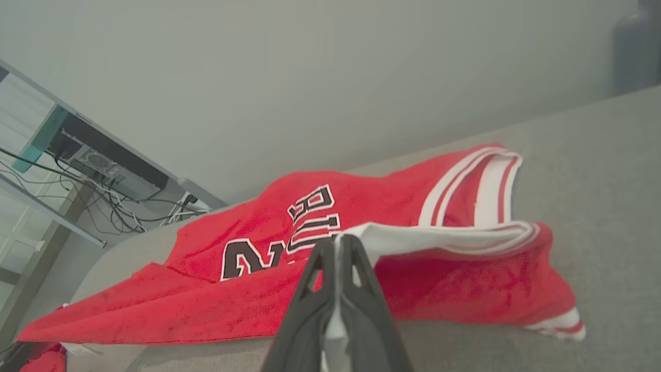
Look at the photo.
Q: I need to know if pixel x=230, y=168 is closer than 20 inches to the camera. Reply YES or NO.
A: NO.
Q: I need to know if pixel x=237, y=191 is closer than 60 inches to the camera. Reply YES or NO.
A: YES.
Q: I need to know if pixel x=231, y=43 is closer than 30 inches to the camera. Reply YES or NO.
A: YES.
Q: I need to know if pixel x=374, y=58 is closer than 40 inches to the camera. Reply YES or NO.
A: YES.
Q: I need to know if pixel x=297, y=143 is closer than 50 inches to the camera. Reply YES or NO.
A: YES.
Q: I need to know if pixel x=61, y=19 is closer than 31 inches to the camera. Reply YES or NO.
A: YES.
